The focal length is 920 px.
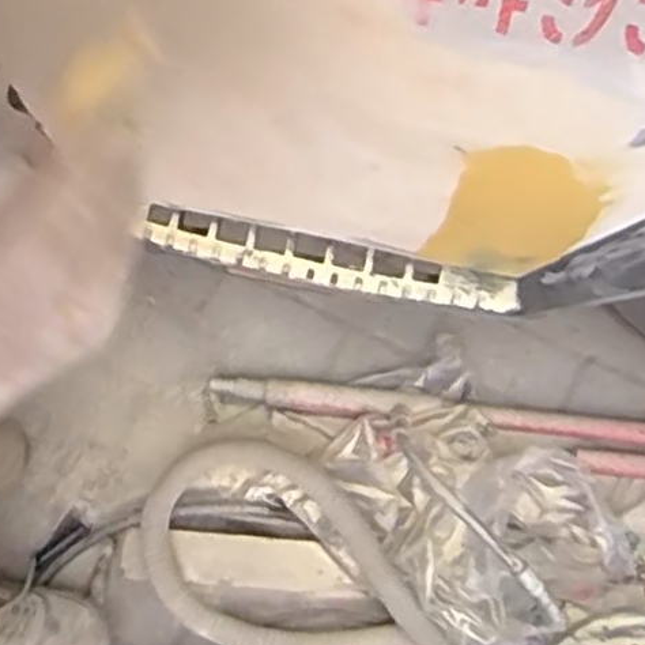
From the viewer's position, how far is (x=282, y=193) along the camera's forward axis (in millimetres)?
673

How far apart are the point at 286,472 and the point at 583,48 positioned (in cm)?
76.8

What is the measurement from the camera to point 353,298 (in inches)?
49.64

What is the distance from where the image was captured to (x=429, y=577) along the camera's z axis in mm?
1057

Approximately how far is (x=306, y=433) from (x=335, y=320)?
0.17 meters

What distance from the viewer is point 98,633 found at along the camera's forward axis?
1.06 metres

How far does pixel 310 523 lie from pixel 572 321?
1.399 feet

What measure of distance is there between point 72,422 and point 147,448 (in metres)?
0.11

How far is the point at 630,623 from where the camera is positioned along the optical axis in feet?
3.60

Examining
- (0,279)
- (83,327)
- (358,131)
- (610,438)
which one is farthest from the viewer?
(610,438)

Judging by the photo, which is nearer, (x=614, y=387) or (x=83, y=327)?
(x=83, y=327)

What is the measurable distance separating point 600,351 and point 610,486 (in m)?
0.17

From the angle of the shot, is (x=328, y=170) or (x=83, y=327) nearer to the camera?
(x=83, y=327)

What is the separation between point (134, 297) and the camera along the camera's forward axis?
1.28 m

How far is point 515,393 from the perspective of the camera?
121.5 cm

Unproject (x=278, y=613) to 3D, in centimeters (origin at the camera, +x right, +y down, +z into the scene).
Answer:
(-5.4, 35.4, 111.6)

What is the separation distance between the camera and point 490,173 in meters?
0.56

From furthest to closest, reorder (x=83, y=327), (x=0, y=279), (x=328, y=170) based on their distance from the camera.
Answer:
(x=328, y=170)
(x=83, y=327)
(x=0, y=279)

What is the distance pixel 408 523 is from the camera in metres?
1.11

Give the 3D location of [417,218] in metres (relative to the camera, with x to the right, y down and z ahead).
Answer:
(0.066, -0.073, 0.648)

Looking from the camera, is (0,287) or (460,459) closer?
(0,287)

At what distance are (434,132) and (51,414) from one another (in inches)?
33.13

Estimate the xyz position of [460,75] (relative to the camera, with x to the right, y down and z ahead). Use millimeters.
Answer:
(71, -127, 473)
